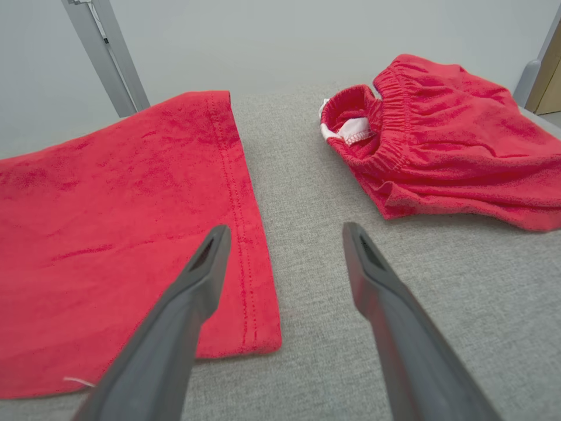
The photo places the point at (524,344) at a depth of 132 mm.
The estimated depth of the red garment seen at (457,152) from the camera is 165 mm.
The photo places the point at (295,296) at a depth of 155 mm.
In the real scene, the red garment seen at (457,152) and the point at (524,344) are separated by 102 mm, point to point.
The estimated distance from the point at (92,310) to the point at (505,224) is 246 mm.
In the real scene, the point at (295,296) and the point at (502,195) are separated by 134 mm, point to point.
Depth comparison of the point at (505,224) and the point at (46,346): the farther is the point at (505,224).
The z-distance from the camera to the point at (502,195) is 168 mm.
